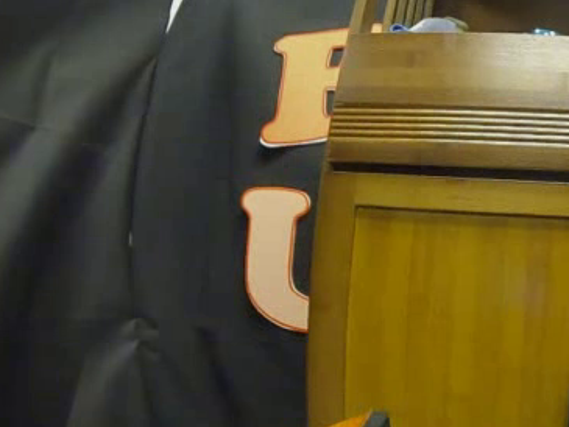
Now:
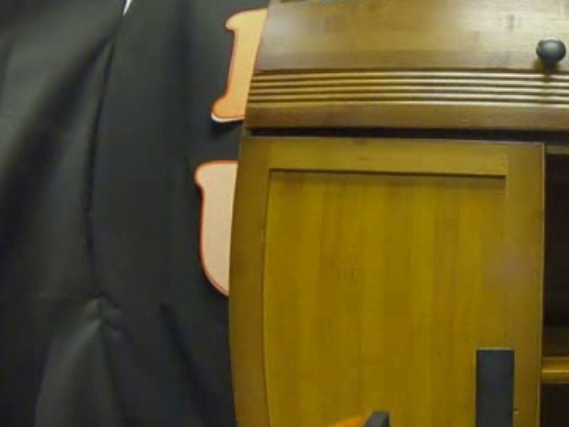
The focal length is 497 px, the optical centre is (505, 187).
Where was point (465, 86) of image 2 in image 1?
[555, 127]
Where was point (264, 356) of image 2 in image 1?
[344, 393]
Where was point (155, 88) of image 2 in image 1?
[200, 108]
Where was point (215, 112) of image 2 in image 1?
[264, 137]
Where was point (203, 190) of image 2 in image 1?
[250, 216]
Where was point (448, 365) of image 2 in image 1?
[535, 403]
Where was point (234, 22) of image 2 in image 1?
[283, 45]
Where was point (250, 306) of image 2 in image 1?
[331, 342]
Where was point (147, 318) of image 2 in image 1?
[186, 340]
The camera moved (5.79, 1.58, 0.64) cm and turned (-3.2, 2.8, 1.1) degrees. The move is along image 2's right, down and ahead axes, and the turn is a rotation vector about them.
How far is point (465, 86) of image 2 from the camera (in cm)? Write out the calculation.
Match in image 1: (555, 127)
Lens distortion: too large to triangulate
Estimated depth ~ 42.9 cm
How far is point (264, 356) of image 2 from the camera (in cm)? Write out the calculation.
Match in image 1: (344, 393)
Lens distortion: too large to triangulate
Estimated depth ~ 38.2 cm
